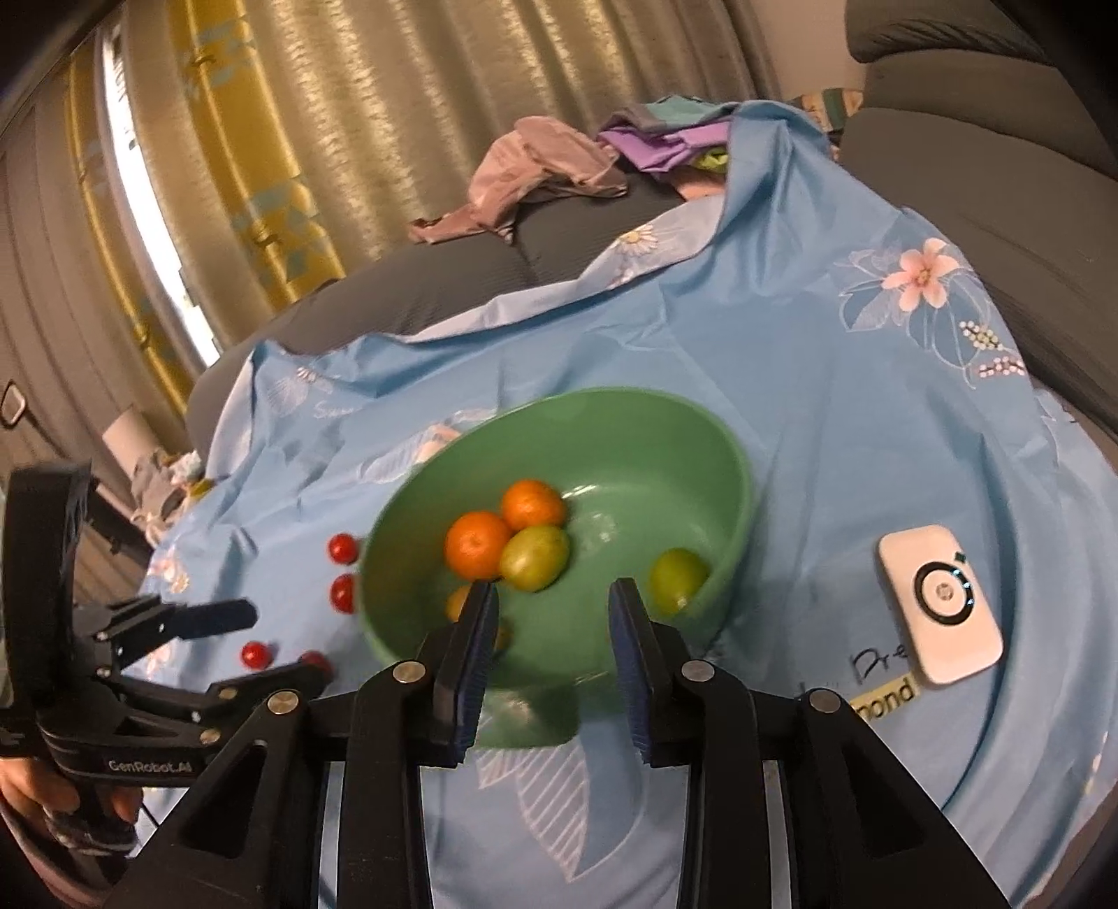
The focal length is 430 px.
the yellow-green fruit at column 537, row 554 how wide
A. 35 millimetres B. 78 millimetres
A
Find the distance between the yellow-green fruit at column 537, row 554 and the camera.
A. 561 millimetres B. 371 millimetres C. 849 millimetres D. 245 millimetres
D
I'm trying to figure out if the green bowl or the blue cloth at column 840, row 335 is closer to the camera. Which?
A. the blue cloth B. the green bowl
B
